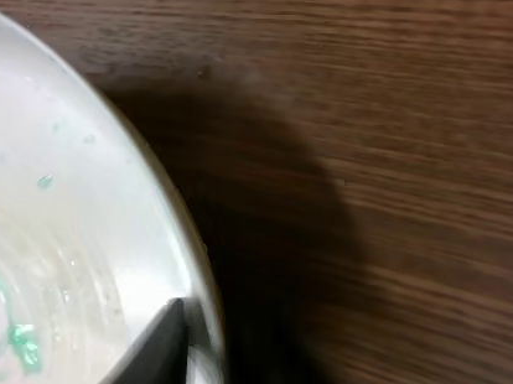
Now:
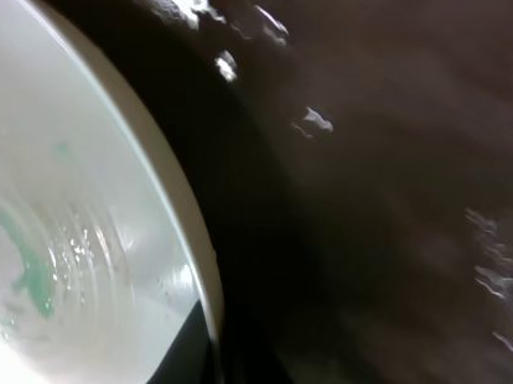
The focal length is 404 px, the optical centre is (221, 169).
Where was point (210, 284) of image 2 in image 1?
moved
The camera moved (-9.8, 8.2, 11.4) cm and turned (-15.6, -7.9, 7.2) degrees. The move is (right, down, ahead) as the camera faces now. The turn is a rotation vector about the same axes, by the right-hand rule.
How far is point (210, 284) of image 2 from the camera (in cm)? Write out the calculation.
Same point in image 1: it moved, so can't triangulate
Depth ≈ 8.5 cm
